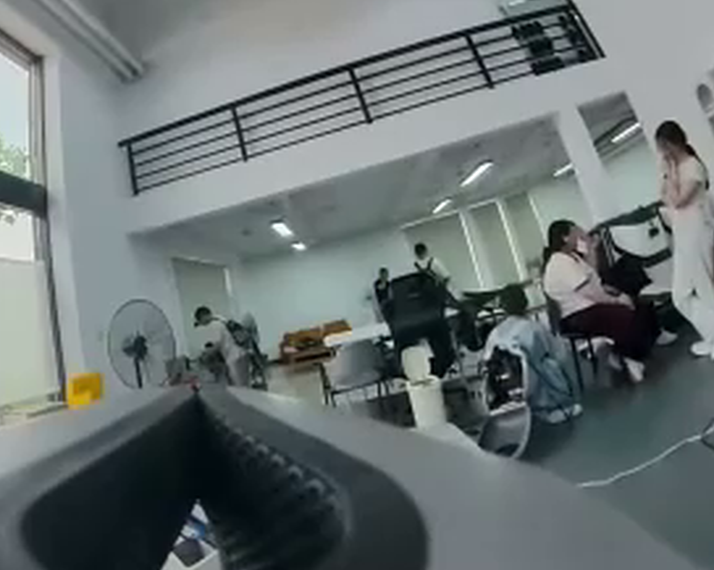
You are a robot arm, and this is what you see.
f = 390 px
Q1. distance from camera to point 408,119 (meters)?
A1. 4.26

Q2. Compute the depth of point 169,177 in camera coordinates. Measure in meters.
A2. 4.36

Q3. How far into the scene is point 95,66, counting from the camera (meters)?
A3. 3.80

Q4. How far back from the lens is point 339,80 (meters)?
A4. 4.40

Q5. Is point 297,295 in excess of 17 m from the lens? Yes or no?
A5. no

